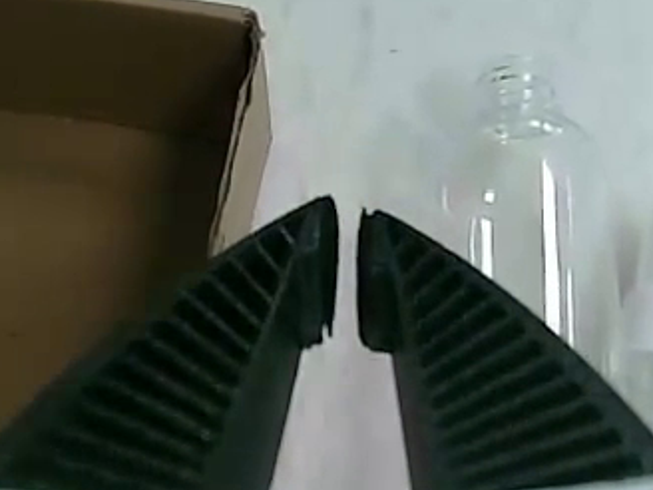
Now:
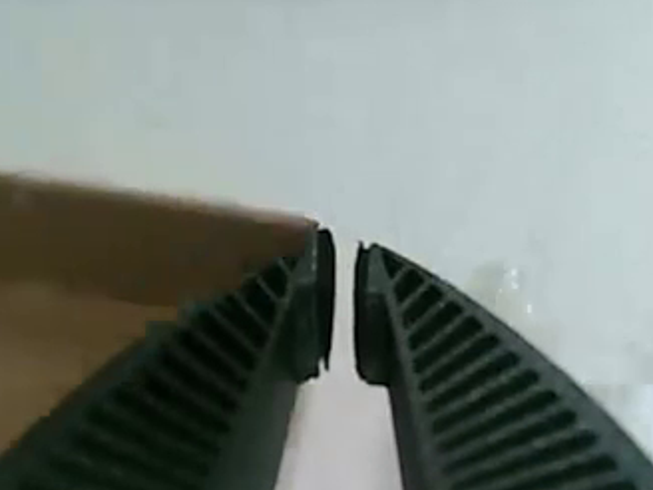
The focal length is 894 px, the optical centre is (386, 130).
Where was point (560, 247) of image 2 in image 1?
[589, 39]
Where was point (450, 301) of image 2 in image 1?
on the gripper
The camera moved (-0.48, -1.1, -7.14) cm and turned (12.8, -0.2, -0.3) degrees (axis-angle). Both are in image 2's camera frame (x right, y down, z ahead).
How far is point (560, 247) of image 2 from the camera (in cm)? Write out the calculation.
Same point in image 1: (589, 39)
Lens distortion: small
Without the rotation = (589, 39) rotated by (-12.8, 0.2, 0.3) degrees = (593, 241)
Parallax in x = 593 − 560 = 33 px
Pixels from centre = 593 − 386 = 207 px
Depth = (focal length × move right − pixels from centre × move ahead) ÷ parallax = (894 × (-0.48) − 207 × (-7.14)) ÷ 33 = (-429.12 − (-1477.98)) ÷ 33 = 1048.86 ÷ 33 = 31.8 cm
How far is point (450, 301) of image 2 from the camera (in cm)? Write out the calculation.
Same point in image 1: it moves with the camera, so can't triangulate
Estimated depth ≈ 11.6 cm
